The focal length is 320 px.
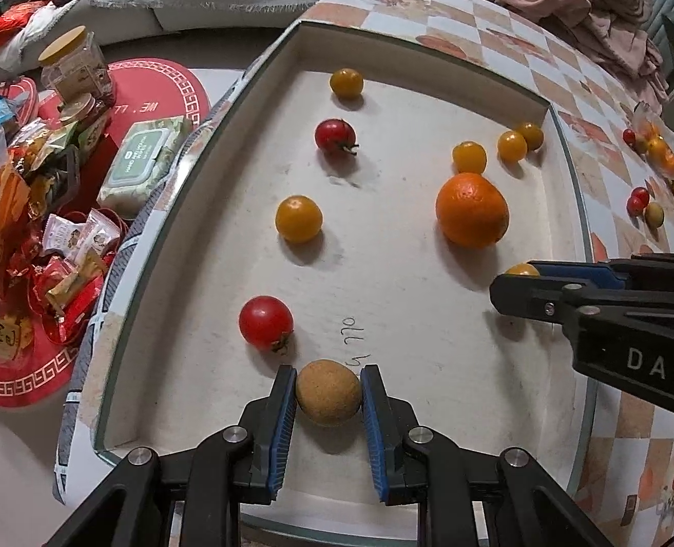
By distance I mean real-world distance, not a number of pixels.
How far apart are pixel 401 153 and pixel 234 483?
0.182 meters

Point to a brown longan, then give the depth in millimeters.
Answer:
(327, 393), 103 millimeters

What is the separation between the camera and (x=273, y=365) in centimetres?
12.9

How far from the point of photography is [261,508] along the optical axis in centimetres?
9.1

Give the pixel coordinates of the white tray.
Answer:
(203,158)

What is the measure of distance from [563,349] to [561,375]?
15 millimetres

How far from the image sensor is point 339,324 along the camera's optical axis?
13.8cm

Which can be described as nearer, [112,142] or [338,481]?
[338,481]

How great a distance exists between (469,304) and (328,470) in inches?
4.06

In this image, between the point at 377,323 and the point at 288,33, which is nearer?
the point at 377,323

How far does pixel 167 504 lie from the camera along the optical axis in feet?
0.186

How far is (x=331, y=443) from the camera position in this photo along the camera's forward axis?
120 mm

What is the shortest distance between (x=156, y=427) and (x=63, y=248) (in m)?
0.320

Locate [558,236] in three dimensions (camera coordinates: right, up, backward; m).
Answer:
(0.142, 0.026, -0.167)

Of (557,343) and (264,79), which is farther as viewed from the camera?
(264,79)

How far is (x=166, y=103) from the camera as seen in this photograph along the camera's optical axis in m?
0.444

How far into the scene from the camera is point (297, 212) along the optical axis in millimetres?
135

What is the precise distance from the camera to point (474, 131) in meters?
0.199

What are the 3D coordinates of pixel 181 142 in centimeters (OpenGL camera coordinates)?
(-20.1, 17.5, -35.4)

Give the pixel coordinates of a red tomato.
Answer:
[266,323]
